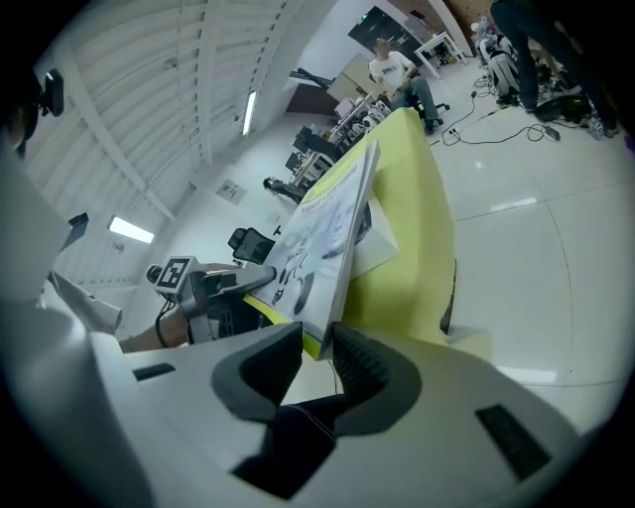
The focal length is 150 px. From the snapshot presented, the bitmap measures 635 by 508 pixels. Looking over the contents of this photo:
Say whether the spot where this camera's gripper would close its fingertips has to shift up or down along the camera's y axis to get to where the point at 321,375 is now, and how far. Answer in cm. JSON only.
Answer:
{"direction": "down", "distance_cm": 85.8}

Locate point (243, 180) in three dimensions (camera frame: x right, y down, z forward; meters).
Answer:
(-1.832, -1.767, 3.286)

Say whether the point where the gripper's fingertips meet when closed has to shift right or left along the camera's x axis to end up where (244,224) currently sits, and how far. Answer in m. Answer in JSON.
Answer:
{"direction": "left", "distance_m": 1.692}

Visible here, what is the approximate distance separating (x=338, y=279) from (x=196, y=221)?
388.1 centimetres

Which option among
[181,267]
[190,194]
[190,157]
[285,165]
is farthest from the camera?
[285,165]

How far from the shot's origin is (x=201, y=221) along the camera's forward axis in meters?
2.842

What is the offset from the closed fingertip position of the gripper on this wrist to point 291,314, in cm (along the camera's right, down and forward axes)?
(-1.6, 0.2, 1.9)

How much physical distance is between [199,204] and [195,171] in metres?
0.860

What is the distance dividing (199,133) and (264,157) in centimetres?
182.7

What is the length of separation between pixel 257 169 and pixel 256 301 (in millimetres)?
4219

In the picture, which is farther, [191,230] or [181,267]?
[191,230]

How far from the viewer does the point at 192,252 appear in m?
2.737

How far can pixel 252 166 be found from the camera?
3.417 meters

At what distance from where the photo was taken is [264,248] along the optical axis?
215.7cm

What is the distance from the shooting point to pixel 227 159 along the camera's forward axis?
10.381ft

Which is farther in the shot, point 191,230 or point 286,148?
point 286,148

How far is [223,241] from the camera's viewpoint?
119.77 inches

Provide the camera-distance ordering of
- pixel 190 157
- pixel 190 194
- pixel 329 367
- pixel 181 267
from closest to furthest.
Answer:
pixel 181 267 < pixel 329 367 < pixel 190 157 < pixel 190 194

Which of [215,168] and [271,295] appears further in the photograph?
[215,168]

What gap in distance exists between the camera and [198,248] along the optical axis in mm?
2798

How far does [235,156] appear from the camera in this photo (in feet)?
10.656

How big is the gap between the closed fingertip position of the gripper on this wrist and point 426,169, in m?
0.267

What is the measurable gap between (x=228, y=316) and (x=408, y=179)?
31.4cm

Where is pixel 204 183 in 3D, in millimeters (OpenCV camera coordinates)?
(-2660, -1617, 2870)

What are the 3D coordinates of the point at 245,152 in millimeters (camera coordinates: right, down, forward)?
(-1937, -2666, 3373)

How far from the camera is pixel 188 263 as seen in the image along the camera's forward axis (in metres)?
0.186

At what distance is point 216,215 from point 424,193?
12.457 ft
